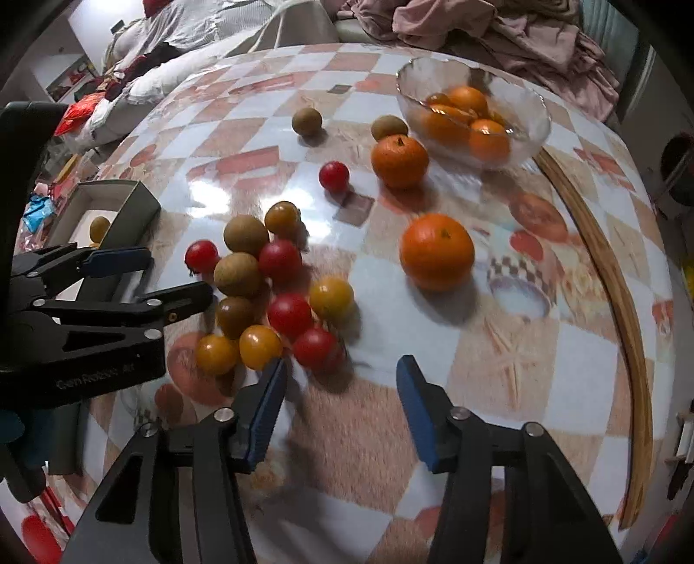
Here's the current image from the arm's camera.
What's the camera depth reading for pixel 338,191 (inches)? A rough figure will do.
Roughly 6 inches.
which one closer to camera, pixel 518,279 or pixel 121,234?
Pretty sure it's pixel 518,279.
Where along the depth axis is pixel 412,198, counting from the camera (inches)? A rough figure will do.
Maybe 6 inches.
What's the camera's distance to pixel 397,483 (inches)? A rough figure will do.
It's roughly 4 inches from the lens.
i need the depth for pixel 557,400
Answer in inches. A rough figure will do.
The depth is 4 inches.
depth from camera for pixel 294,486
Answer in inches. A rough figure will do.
4 inches, roughly.
